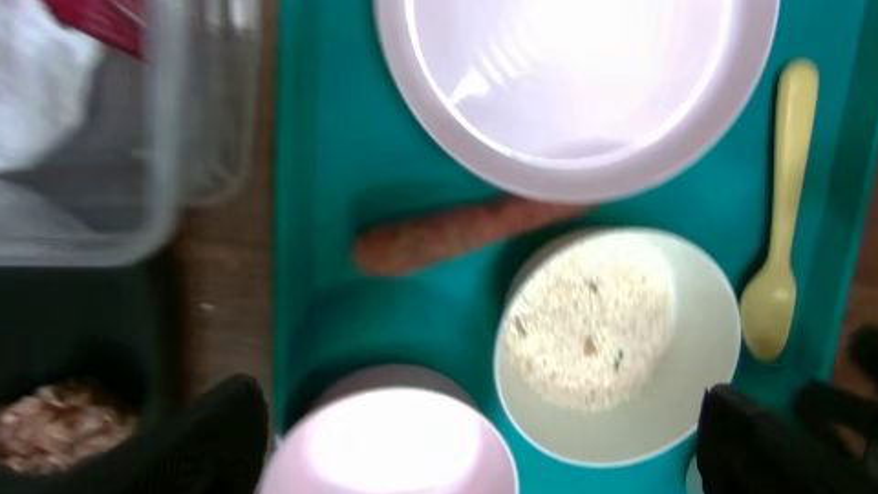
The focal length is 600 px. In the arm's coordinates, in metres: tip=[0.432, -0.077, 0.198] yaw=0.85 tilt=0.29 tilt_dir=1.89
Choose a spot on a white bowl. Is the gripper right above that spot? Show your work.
White bowl: at (615, 436)
Going straight down, the gripper lands at: (420, 181)
Error right in the image ~ 0.102 m
Error up in the image ~ -0.136 m
Image right, in the arm's axes = (cos(yaw), sin(yaw)) = (cos(0.85), sin(0.85)) = (0.660, 0.751)
Image up, in the arm's axes = (-sin(yaw), cos(yaw)) = (-0.751, 0.660)
Move = error right * image right + error up * image up = 0.102 * (0.660, 0.751) + (-0.136) * (-0.751, 0.660) = (0.169, -0.013) m
Target = tip + move = (0.432, -0.077) + (0.169, -0.013) = (0.601, -0.090) m
Length of the move = sqrt(0.169**2 + (-0.013)**2) = 0.169 m
Lined up (within 0.02 m)? 0.169 >= 0.02, so no
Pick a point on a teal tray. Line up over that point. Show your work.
Teal tray: at (366, 171)
Going straight down, the gripper lands at: (420, 181)
Error right in the image ~ -0.026 m
Error up in the image ~ 0.005 m
Image right, in the arm's axes = (cos(yaw), sin(yaw)) = (cos(0.85), sin(0.85)) = (0.660, 0.751)
Image up, in the arm's axes = (-sin(yaw), cos(yaw)) = (-0.751, 0.660)
Move = error right * image right + error up * image up = -0.026 * (0.660, 0.751) + 0.005 * (-0.751, 0.660) = (-0.021, -0.016) m
Target = tip + move = (0.432, -0.077) + (-0.021, -0.016) = (0.411, -0.093) m
Length of the move = sqrt((-0.021)**2 + (-0.016)**2) = 0.026 m
Already lined up (within 0.02 m)? 0.026 >= 0.02, so no
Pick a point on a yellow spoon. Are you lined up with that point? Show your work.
Yellow spoon: at (769, 295)
Going straight down, the gripper lands at: (420, 181)
Error right in the image ~ 0.187 m
Error up in the image ~ -0.063 m
Image right, in the arm's axes = (cos(yaw), sin(yaw)) = (cos(0.85), sin(0.85)) = (0.660, 0.751)
Image up, in the arm's axes = (-sin(yaw), cos(yaw)) = (-0.751, 0.660)
Move = error right * image right + error up * image up = 0.187 * (0.660, 0.751) + (-0.063) * (-0.751, 0.660) = (0.171, 0.099) m
Target = tip + move = (0.432, -0.077) + (0.171, 0.099) = (0.603, 0.022) m
Length of the move = sqrt(0.171**2 + 0.099**2) = 0.198 m
Lined up (within 0.02 m)? 0.198 >= 0.02, so no
